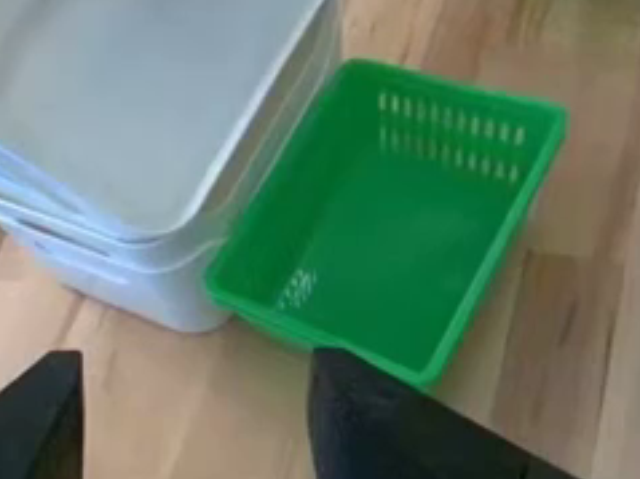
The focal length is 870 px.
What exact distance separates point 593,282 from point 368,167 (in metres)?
0.129

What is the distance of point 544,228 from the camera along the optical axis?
1.541 ft

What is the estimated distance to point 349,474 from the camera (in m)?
0.094

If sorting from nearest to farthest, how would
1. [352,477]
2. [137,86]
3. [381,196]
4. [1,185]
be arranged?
[352,477] → [1,185] → [137,86] → [381,196]

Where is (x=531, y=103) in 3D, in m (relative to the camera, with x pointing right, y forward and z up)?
(0.093, 0.428, 0.063)

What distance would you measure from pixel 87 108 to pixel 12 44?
4.8 cm

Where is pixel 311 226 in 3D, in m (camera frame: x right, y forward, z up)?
(-0.007, 0.482, 0.007)

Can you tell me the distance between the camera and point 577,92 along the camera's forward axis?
513 mm

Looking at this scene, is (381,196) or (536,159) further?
(381,196)

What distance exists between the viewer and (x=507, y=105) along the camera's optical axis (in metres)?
0.435

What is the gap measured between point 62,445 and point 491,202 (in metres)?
0.415

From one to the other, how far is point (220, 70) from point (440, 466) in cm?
39.1

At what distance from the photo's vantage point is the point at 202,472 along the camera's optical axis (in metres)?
0.420

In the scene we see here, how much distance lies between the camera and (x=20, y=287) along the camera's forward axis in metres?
0.494

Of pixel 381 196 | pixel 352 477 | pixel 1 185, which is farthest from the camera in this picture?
pixel 381 196

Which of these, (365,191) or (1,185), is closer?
(1,185)

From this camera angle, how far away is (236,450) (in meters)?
0.424

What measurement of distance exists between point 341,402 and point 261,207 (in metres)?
0.337

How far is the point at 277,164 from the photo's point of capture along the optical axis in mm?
436

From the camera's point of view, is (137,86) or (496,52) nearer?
(137,86)

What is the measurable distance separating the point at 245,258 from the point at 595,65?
23.4 centimetres

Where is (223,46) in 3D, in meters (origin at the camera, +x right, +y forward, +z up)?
(-0.051, 0.452, 0.100)

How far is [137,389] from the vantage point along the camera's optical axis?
0.448 metres
